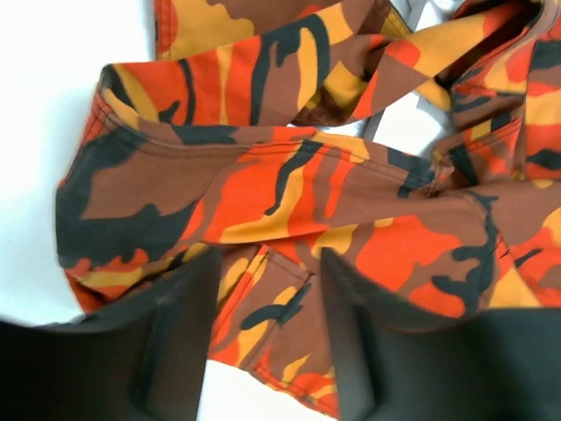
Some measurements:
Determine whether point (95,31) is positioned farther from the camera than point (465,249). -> no
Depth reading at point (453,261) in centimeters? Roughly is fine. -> 32 cm
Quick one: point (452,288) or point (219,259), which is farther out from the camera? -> point (452,288)
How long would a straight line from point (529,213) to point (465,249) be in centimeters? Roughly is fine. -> 7 cm
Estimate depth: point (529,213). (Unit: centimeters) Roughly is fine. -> 32 cm
